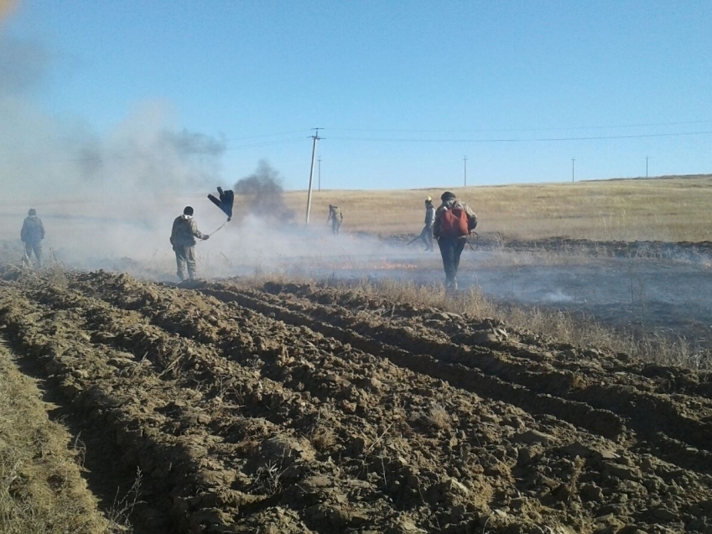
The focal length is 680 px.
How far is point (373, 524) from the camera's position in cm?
369

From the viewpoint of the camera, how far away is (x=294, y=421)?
5.34 m

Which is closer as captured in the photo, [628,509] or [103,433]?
[628,509]

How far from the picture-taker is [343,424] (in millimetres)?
5223

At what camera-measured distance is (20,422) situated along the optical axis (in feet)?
18.1

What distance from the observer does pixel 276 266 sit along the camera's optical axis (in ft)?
62.5

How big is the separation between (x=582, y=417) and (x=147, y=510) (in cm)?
342

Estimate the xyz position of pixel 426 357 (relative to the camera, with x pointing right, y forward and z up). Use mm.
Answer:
(764, 7316, -982)

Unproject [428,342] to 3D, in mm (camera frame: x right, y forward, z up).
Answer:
(844, 7902, -884)

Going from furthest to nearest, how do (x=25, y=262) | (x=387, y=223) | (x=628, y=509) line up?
(x=387, y=223)
(x=25, y=262)
(x=628, y=509)

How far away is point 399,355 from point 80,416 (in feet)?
11.0

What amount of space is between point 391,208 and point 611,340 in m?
54.2

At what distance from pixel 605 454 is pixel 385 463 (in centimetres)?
150

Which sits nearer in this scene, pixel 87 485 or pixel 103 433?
pixel 87 485

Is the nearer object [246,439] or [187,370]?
[246,439]

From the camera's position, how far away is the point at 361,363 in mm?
7062

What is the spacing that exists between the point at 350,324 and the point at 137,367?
10.5 ft

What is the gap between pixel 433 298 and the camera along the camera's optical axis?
11.0 m

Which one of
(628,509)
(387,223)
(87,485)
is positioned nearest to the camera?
(628,509)

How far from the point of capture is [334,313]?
1000cm

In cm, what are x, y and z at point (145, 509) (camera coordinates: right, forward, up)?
(-133, 428, -154)

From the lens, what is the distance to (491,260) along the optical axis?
64.3ft

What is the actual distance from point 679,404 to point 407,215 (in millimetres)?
49977
